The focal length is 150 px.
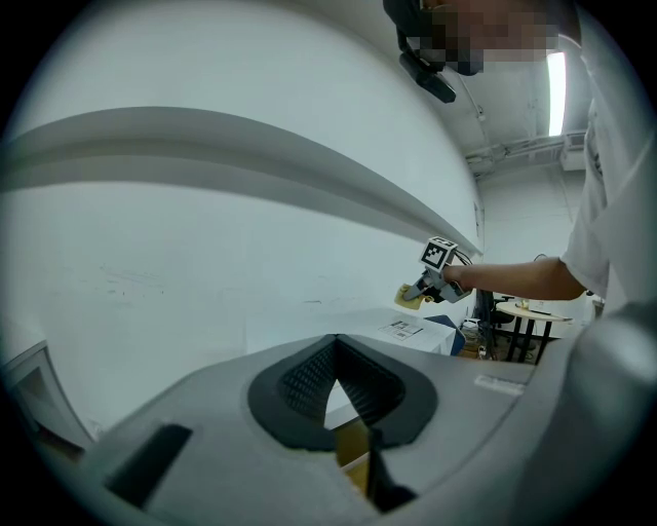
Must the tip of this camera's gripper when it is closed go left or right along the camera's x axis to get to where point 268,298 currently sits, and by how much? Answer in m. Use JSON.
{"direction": "left", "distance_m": 0.213}

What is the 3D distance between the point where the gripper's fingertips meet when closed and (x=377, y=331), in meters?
0.251

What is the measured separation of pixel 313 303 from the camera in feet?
1.880

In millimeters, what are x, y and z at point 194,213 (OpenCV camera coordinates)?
(-404, -146, 364)

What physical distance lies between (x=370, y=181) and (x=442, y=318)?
102.8cm

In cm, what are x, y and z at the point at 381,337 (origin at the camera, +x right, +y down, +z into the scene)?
(10.4, 15.4, 28.9)

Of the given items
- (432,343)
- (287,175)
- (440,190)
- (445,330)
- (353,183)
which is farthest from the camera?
(440,190)

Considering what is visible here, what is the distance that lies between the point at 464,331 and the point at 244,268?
8.797 ft

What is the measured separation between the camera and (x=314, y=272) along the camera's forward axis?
1.888 ft

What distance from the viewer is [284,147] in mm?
416

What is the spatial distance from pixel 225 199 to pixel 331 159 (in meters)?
0.372

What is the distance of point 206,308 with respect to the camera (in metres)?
0.383

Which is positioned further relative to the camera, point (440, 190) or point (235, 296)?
point (440, 190)

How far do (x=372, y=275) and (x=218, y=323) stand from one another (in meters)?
0.654

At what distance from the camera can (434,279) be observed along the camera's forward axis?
1.101 ft

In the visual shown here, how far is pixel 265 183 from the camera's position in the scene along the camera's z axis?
47.3 cm

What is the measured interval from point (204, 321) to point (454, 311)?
89.30 inches

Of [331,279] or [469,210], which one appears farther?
[469,210]

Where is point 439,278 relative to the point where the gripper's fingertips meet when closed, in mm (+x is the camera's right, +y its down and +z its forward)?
(255, -13, 217)

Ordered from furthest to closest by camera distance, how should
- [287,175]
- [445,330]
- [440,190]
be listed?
[440,190] > [287,175] > [445,330]

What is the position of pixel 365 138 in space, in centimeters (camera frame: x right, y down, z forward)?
(13.9, -48.4, 50.3)

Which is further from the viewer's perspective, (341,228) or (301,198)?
(341,228)

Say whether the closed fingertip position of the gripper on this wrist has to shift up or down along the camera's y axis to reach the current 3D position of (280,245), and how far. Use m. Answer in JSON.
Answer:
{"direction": "up", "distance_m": 0.111}

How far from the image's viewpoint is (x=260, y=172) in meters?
0.460

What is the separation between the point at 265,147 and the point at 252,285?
44.5 cm

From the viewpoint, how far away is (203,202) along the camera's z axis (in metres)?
0.376

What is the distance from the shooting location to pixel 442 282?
0.324m
